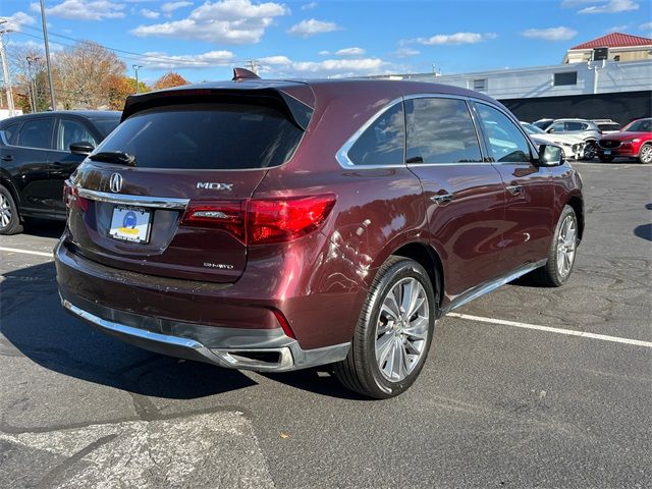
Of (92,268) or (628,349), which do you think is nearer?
(92,268)

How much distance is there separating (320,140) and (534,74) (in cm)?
3829

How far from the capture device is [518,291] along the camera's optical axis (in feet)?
18.1

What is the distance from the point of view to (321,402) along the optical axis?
3338mm

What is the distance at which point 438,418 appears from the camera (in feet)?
10.3

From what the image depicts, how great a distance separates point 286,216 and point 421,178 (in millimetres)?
1122

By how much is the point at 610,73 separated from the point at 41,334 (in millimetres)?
37808

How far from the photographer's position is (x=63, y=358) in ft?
13.1

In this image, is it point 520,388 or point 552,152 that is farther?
point 552,152

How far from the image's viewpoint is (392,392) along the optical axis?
3328 mm

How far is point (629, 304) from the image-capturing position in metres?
5.11

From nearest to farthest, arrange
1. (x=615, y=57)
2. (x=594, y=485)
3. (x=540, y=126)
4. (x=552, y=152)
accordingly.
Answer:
1. (x=594, y=485)
2. (x=552, y=152)
3. (x=540, y=126)
4. (x=615, y=57)

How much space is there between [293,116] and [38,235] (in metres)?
6.91

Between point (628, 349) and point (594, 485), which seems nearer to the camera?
point (594, 485)

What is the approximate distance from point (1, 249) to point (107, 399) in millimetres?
5182

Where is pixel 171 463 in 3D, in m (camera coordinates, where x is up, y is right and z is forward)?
(-1.05, -0.74, 2.75)

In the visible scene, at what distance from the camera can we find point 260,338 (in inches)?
107

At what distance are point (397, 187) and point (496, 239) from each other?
52.7 inches

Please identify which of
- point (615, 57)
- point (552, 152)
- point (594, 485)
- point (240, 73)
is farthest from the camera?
point (615, 57)

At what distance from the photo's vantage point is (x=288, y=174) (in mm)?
2781

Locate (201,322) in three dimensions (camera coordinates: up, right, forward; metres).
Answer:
(-0.38, -0.61, 2.78)

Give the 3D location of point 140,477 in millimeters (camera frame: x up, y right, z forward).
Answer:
(-1078, -861, 2643)

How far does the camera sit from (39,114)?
8.34 meters
